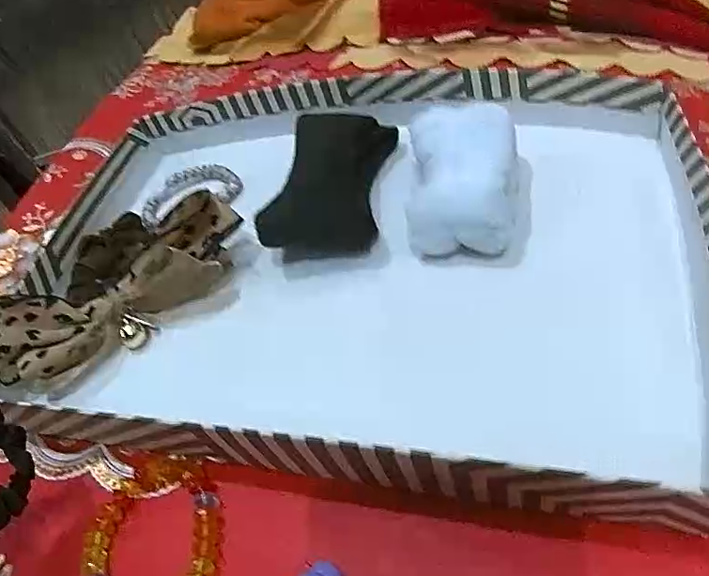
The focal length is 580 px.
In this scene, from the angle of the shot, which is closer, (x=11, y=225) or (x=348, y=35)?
(x=11, y=225)

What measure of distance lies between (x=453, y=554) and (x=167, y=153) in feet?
1.090

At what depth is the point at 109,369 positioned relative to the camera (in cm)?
26.8

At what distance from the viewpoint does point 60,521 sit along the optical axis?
8.55 inches

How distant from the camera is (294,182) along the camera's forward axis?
0.908 ft

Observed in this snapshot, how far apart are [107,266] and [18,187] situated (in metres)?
1.103

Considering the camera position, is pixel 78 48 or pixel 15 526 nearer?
pixel 15 526

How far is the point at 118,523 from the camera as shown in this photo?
0.684 ft

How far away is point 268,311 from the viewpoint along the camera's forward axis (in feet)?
0.869

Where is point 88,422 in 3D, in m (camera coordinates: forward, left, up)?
(0.212, 0.107, -0.051)

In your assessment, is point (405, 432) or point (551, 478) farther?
point (405, 432)

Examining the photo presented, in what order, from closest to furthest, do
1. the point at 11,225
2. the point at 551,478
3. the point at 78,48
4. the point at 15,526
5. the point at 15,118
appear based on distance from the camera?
1. the point at 551,478
2. the point at 15,526
3. the point at 11,225
4. the point at 78,48
5. the point at 15,118

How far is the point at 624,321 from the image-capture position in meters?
0.218

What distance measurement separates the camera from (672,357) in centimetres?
20.2

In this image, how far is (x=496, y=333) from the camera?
228mm

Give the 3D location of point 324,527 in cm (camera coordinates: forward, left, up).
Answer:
(19.0, 1.0, -8.3)

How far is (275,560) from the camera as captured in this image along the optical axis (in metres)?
0.185

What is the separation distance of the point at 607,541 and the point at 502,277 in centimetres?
11.9

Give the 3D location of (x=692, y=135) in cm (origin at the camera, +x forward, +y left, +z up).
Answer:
(23.5, -15.7, 8.4)

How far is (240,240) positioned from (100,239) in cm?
8.6

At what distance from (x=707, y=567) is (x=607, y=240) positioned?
14.6 centimetres

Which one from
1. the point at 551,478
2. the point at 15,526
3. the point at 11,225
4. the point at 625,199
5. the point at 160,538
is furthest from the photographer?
the point at 11,225

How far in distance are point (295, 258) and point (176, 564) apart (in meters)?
0.154
